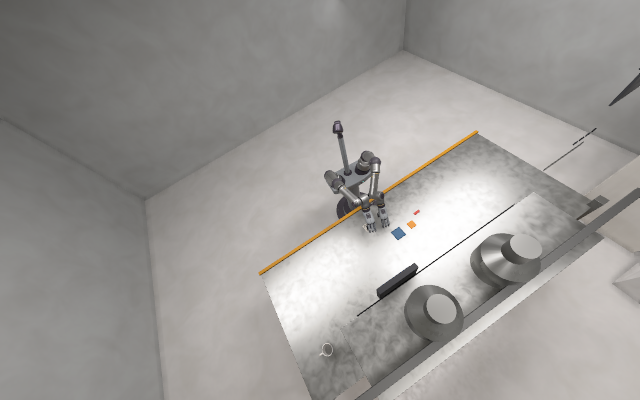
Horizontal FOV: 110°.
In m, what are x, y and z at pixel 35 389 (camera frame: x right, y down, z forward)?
(-2.106, 1.403, 1.666)

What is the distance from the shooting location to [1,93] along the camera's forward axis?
2496 millimetres

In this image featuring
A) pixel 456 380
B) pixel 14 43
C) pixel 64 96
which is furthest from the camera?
pixel 64 96

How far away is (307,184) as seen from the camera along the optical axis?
3.522m

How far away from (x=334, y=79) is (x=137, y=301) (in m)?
4.773

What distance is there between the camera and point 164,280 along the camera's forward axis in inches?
127.15

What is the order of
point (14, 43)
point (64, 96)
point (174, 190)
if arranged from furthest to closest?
point (174, 190)
point (64, 96)
point (14, 43)

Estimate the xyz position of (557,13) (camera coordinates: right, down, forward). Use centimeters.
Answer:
(269.7, -211.8, 255.6)

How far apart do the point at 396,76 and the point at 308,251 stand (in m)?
4.033

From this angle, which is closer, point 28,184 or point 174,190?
point 28,184

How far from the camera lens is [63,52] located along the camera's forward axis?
2.516 m

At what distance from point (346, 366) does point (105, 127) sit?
4182mm

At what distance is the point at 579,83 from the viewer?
2717 millimetres

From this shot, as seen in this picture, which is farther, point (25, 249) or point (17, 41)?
point (17, 41)

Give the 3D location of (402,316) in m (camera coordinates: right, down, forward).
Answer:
(0.480, 0.677, 1.308)

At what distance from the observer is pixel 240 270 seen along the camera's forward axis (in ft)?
9.959

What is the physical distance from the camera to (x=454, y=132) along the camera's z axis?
11.099ft

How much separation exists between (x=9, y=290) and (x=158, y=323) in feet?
4.749

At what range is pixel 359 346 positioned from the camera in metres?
1.282

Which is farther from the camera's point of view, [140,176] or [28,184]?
[140,176]

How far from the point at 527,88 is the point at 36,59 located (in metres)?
6.099

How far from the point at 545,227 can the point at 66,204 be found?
467.0 cm

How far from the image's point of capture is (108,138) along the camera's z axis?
3267 mm
